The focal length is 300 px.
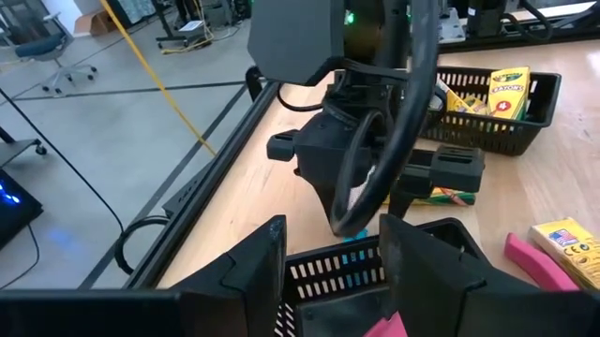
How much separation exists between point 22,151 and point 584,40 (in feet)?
12.14

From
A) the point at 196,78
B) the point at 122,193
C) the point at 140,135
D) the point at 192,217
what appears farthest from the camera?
the point at 196,78

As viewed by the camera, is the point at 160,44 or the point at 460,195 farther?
the point at 160,44

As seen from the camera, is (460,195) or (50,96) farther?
(50,96)

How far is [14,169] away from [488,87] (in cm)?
353.3

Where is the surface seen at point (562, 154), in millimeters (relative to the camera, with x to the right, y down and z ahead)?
(284, -18, 327)

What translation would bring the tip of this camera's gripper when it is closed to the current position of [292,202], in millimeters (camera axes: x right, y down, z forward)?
(-21, 17, 250)

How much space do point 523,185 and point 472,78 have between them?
6.56 inches

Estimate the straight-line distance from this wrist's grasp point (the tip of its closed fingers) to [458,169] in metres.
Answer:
0.14

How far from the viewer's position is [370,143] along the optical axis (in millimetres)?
199

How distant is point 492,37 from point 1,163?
11.371 feet

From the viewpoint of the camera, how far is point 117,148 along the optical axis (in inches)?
99.13

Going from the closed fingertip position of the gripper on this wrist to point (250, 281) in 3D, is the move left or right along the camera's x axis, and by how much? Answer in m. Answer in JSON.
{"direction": "left", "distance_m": 0.021}

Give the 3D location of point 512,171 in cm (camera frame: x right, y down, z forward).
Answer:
(22.6, 0.0, 32.4)

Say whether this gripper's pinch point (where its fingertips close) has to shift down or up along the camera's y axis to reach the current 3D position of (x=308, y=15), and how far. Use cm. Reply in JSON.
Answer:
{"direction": "up", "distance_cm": 10.0}

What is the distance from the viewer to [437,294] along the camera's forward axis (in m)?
0.07

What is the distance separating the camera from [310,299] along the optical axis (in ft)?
0.85

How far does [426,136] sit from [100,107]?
150.56 inches

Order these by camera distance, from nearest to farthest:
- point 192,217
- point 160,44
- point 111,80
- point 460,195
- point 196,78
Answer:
point 460,195 → point 192,217 → point 196,78 → point 111,80 → point 160,44

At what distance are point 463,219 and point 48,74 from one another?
609.4cm

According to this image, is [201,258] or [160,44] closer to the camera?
[201,258]

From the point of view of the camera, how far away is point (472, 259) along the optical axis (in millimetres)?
70

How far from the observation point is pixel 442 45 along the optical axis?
561 millimetres

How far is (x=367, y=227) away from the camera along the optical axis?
0.31 metres

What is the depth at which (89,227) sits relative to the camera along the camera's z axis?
1824 mm

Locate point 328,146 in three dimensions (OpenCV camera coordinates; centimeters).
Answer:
(1.7, -1.6, 19.8)

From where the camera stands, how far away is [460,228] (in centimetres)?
23.0
